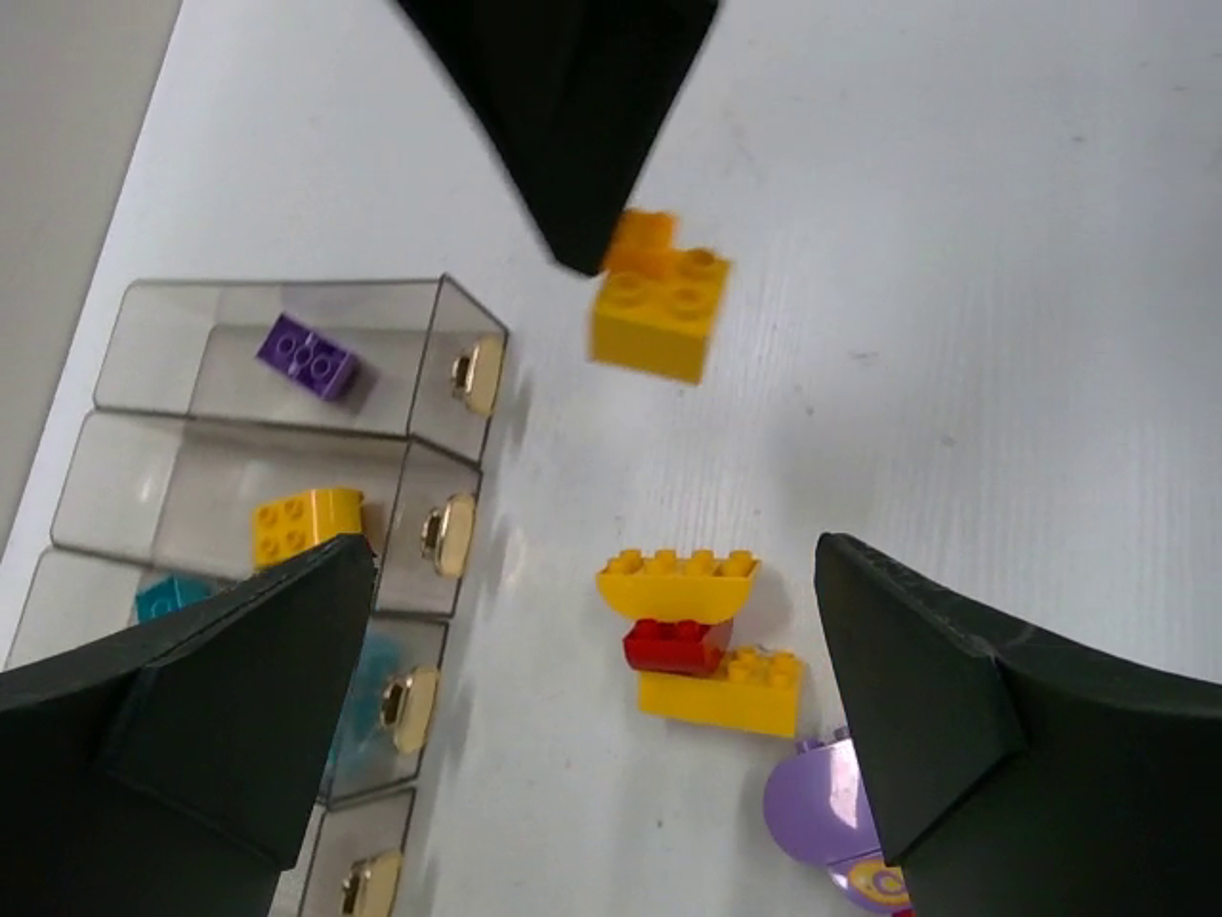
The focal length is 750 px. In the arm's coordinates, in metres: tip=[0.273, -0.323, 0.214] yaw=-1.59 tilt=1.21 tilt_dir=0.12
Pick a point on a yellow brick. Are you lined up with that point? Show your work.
Yellow brick: pixel (652, 325)
Where the gripper would land if lowered straight down: (764, 628)
Offset right in the picture ≈ 0.006 m, ignoring height (the point only appears left of the landing spot because of the viewpoint)
Offset up in the picture ≈ 0.063 m
Picture right, in the arm's axes = (cos(yaw), sin(yaw)) = (cos(-1.59), sin(-1.59)) = (-0.019, -1.000)
Picture up, in the arm's axes = (-sin(yaw), cos(yaw)) = (1.000, -0.019)
Move = offset right * picture right + offset up * picture up = 0.006 * (-0.019, -1.000) + 0.063 * (1.000, -0.019) = (0.063, -0.007) m
New position = tip + move = (0.273, -0.323) + (0.063, -0.007) = (0.336, -0.330) m
Length of the move = sqrt(0.063^2 + (-0.007)^2) = 0.063 m
Lined up (within 0.02 m)? 0.063 >= 0.02, so no
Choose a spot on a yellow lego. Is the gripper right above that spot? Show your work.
Yellow lego: pixel (753, 692)
Where the gripper would land if lowered straight down: (764, 628)
Offset right in the picture ≈ 0.001 m
Offset up in the picture ≈ -0.027 m
Picture right, in the arm's axes = (cos(yaw), sin(yaw)) = (cos(-1.59), sin(-1.59)) = (-0.019, -1.000)
Picture up, in the arm's axes = (-sin(yaw), cos(yaw)) = (1.000, -0.019)
Move = offset right * picture right + offset up * picture up = 0.001 * (-0.019, -1.000) + (-0.027) * (1.000, -0.019) = (-0.027, 0.000) m
New position = tip + move = (0.273, -0.323) + (-0.027, 0.000) = (0.246, -0.323) m
Length of the move = sqrt((-0.027)^2 + 0.000^2) = 0.027 m
Lined up (within 0.02 m)? 0.027 >= 0.02, so no
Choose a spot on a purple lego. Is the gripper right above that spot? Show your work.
Purple lego: pixel (294, 348)
Where the gripper would land if lowered straight down: (764, 628)
Offset right in the picture ≈ -0.251 m
Offset up in the picture ≈ 0.164 m
Picture right, in the arm's axes = (cos(yaw), sin(yaw)) = (cos(-1.59), sin(-1.59)) = (-0.019, -1.000)
Picture up, in the arm's axes = (-sin(yaw), cos(yaw)) = (1.000, -0.019)
Move = offset right * picture right + offset up * picture up = -0.251 * (-0.019, -1.000) + 0.164 * (1.000, -0.019) = (0.169, 0.248) m
New position = tip + move = (0.273, -0.323) + (0.169, 0.248) = (0.442, -0.075) m
Length of the move = sqrt(0.169^2 + 0.248^2) = 0.300 m
Lined up (within 0.02 m)? 0.300 >= 0.02, so no
